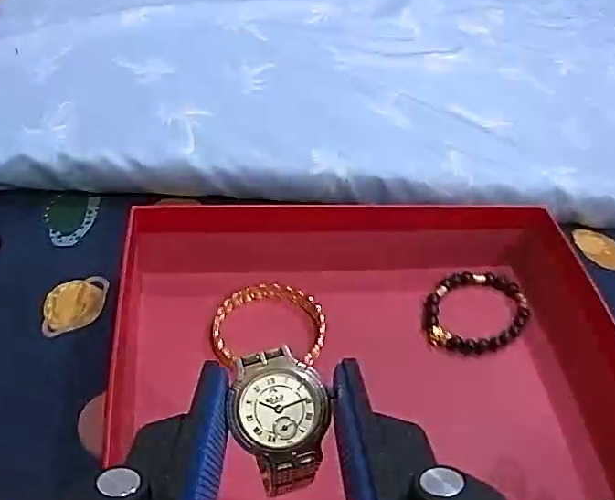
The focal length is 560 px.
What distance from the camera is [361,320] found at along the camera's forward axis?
0.993 ft

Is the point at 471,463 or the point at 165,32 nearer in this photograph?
the point at 471,463

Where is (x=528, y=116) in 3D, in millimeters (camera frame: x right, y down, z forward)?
(182, -107, 426)

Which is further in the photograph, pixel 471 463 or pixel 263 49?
pixel 263 49

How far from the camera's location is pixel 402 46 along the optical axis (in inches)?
18.85

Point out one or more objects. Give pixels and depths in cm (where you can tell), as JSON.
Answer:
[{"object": "light blue quilt", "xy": [324, 47], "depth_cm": 45.3}, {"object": "dark beaded bracelet", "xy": [475, 312]}, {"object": "red tray", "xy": [332, 213], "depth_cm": 29.8}, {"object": "gold-faced wristwatch", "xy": [278, 413], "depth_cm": 11.7}, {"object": "gold bracelet", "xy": [268, 312]}]

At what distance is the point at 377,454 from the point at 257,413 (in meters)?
0.034

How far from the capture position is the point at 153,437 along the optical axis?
9.2 centimetres

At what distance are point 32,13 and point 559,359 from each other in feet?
1.654

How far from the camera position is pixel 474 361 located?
0.954 feet

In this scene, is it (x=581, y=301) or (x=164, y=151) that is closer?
(x=581, y=301)

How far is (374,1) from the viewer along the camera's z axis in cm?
55.2

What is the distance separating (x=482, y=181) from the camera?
13.93 inches

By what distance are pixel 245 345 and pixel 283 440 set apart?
6.58 inches

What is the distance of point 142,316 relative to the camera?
0.282 m

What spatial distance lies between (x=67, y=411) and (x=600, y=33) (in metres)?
0.757

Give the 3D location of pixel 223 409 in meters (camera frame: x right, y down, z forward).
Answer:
(-0.017, 0.033, 0.112)

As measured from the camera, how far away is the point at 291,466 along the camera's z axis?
0.388 feet
